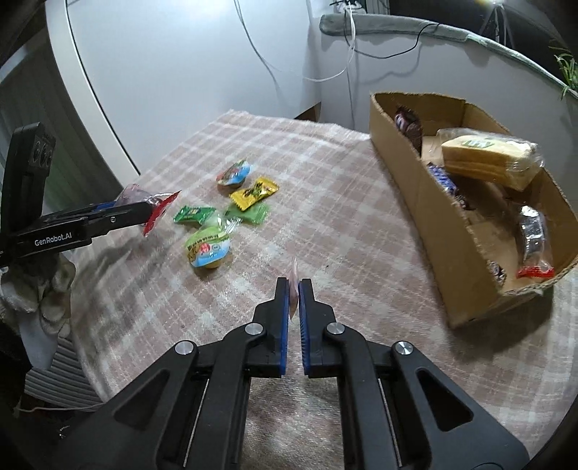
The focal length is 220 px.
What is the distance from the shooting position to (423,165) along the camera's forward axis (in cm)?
12.9

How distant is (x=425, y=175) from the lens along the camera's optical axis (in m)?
0.129

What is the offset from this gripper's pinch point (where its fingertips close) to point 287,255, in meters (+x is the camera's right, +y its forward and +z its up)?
(-0.004, 0.050, 0.014)

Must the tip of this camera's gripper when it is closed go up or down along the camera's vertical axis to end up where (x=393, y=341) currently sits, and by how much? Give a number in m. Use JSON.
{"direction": "down", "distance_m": 0.038}

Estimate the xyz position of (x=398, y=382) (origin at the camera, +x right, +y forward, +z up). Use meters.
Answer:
(0.034, 0.052, -0.049)

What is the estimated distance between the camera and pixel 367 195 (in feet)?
0.673

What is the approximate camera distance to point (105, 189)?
294mm

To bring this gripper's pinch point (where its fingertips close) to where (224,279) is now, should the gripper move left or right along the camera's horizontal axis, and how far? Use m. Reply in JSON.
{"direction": "left", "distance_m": 0.055}

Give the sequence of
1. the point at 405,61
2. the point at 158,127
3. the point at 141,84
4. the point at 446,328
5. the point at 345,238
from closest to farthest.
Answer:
1. the point at 446,328
2. the point at 345,238
3. the point at 141,84
4. the point at 158,127
5. the point at 405,61

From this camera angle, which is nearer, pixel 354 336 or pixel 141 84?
pixel 354 336

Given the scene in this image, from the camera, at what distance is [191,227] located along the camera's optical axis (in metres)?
0.216

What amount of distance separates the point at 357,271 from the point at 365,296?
20 mm

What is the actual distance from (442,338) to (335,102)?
2.486ft

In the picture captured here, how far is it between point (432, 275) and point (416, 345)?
0.184 ft

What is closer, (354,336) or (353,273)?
(354,336)

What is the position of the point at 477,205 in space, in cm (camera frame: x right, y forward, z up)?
(18.7, 16.5, 2.3)

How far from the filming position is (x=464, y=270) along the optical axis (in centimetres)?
9.6

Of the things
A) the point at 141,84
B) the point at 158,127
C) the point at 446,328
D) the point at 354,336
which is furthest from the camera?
the point at 158,127

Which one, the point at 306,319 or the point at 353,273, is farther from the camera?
the point at 353,273

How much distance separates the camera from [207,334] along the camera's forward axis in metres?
0.143

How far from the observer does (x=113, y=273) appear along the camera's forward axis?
0.194 metres

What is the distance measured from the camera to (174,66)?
11.35 inches

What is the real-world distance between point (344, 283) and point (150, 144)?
0.399 metres

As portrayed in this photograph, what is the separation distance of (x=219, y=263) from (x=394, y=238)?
14.8cm

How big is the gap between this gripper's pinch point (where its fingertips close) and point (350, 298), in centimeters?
4.7

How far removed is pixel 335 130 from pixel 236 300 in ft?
0.843

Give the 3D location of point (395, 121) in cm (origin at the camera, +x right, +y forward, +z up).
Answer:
(9.2, 16.3, 9.3)
